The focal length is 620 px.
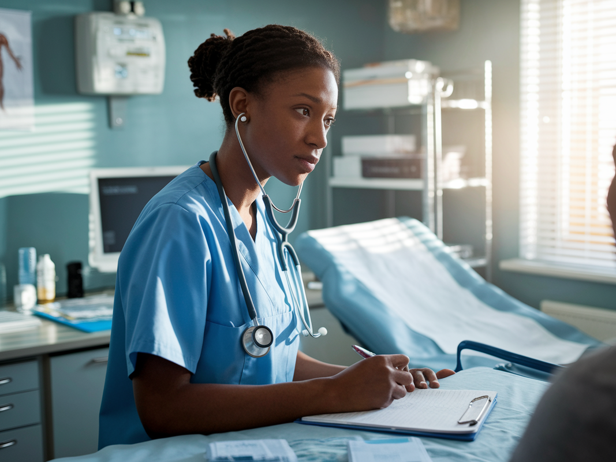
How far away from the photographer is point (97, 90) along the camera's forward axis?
2470 millimetres

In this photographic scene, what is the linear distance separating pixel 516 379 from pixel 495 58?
2230 millimetres

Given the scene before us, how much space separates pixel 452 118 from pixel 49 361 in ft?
7.35

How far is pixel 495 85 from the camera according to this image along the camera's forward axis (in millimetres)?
2994

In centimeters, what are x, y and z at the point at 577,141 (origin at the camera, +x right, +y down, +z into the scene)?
(121, -40, 275)

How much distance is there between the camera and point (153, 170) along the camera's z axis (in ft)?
8.39

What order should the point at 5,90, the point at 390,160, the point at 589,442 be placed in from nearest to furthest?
the point at 589,442, the point at 5,90, the point at 390,160

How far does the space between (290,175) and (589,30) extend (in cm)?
211

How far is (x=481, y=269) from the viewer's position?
123 inches

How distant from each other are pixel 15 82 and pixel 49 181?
393mm

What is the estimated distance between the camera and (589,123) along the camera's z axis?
2688 mm

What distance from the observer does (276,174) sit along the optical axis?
1.17m

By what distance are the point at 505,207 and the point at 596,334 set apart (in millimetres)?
727

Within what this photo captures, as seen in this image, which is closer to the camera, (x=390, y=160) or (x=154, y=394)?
(x=154, y=394)

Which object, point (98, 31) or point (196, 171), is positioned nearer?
point (196, 171)

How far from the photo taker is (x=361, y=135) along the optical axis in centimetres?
345

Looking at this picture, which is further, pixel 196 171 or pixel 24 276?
pixel 24 276

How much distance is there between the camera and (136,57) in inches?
100

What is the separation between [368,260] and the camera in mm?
2494

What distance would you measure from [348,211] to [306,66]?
228 cm

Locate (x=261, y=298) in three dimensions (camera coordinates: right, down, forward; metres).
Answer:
(-0.09, 0.13, 1.14)

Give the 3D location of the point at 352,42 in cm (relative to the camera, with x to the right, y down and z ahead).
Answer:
(24, -103, 335)

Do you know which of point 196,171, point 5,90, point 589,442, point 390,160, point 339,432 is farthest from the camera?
point 390,160
